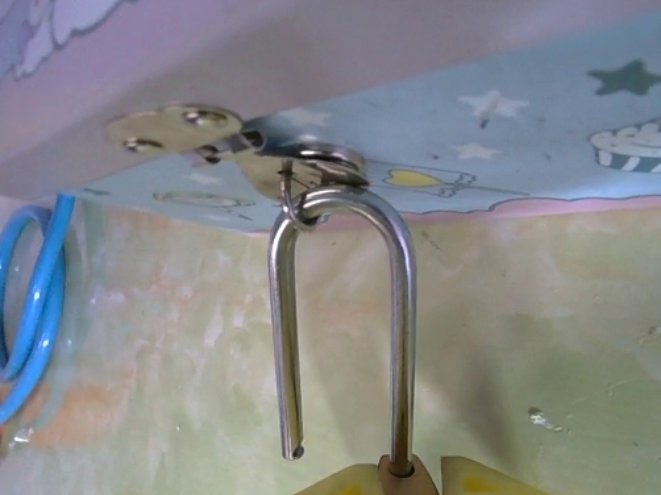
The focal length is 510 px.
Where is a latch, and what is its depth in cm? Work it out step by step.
Position in the image: (211, 136)
Edge pixels: (127, 115), (354, 188)
Size in pixels = sqrt((354 - 127)^2 + (188 - 115)^2) = 238 px
True size: about 3.0 cm
Distance from the camera = focal length * true size / size in pixels = 510 * 3.0 / 238 = 6.4 cm
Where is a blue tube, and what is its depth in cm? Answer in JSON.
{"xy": [21, 364], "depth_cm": 27.0}
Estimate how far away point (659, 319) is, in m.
0.09
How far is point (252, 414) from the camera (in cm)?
15.3
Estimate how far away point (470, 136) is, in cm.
6.1
